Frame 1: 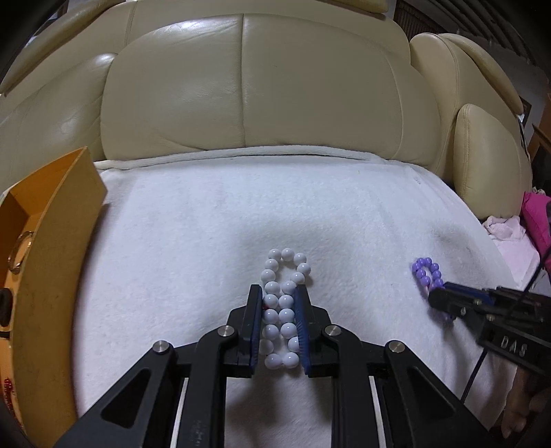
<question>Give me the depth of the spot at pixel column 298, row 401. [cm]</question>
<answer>9.3cm</answer>
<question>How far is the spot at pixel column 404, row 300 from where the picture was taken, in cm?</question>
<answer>14.2cm</answer>
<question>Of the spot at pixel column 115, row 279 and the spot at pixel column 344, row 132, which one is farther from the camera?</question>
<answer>the spot at pixel column 344, row 132</answer>
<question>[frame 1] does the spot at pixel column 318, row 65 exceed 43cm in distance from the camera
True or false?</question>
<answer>false</answer>
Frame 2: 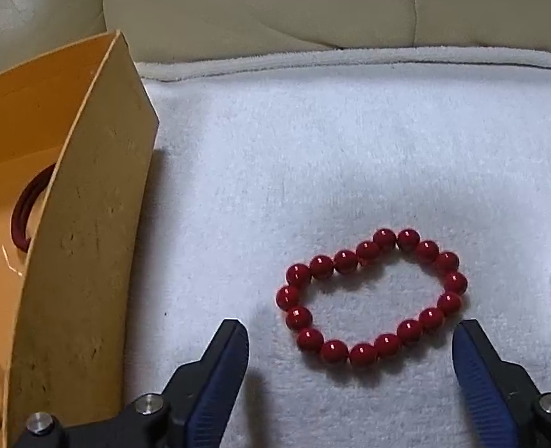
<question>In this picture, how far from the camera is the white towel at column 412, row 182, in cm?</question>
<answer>17.3cm</answer>
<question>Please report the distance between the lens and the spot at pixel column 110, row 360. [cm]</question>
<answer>12.8cm</answer>
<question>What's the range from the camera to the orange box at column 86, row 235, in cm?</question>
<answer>12.6cm</answer>
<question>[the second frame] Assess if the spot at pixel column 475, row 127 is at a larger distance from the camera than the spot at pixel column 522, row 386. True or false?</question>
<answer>true</answer>
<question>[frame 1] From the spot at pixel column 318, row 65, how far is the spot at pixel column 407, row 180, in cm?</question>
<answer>21.6cm</answer>
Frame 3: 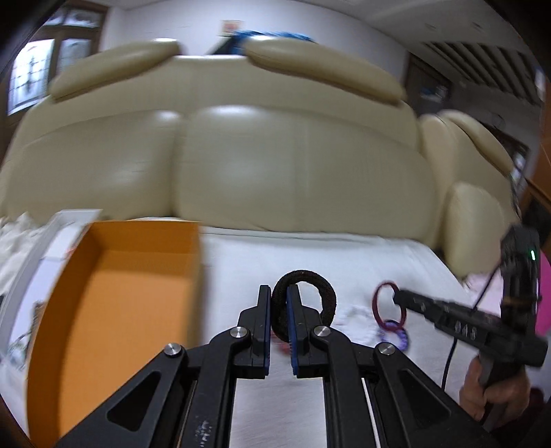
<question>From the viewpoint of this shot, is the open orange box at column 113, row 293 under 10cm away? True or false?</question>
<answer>false</answer>
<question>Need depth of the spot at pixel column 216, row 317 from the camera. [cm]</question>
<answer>23.6cm</answer>
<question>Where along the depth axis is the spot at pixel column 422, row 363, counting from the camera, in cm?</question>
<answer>20.6cm</answer>
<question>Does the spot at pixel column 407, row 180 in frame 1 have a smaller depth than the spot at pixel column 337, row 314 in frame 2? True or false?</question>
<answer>false</answer>
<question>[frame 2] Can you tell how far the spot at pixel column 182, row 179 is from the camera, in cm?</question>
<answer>19.3cm</answer>
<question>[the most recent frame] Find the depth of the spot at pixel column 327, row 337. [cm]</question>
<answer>6.9cm</answer>
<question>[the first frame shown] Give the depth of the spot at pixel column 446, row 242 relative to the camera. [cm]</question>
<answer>18.8cm</answer>
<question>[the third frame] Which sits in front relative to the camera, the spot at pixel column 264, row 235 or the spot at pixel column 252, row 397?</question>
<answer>the spot at pixel column 252, row 397</answer>
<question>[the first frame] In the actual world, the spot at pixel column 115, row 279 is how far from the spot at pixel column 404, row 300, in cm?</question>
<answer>22.7cm</answer>
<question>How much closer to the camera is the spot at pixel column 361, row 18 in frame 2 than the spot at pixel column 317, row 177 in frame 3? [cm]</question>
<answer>14.9cm</answer>
